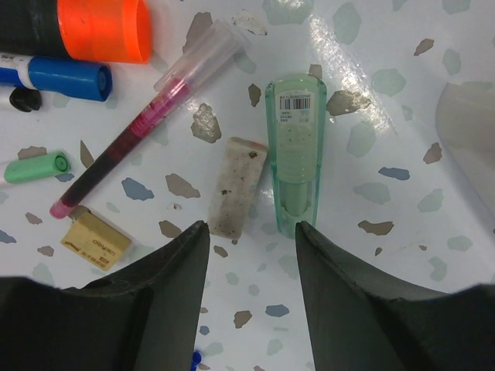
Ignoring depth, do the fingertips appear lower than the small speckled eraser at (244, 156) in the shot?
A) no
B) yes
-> B)
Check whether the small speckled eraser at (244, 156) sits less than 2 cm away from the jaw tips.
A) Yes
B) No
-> B)
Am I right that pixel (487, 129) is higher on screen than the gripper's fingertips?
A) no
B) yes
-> B)
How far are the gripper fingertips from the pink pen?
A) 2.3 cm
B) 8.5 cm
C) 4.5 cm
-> B)
